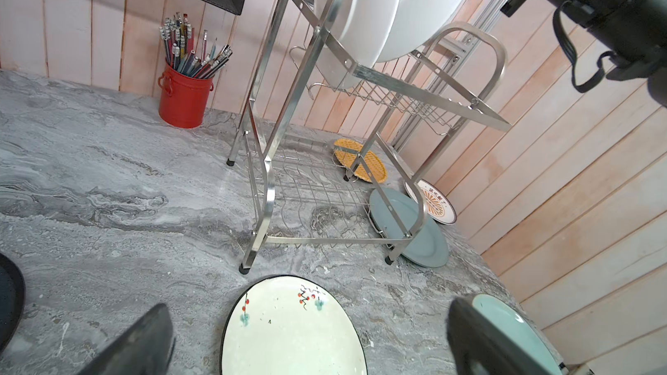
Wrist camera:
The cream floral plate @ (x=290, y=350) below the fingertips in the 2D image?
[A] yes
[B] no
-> [A] yes
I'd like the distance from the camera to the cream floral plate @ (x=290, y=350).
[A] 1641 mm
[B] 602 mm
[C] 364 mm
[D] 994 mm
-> [C] 364 mm
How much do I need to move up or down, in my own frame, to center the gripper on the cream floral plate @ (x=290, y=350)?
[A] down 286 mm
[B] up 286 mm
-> [A] down 286 mm
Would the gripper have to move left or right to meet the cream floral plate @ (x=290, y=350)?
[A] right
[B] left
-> [B] left
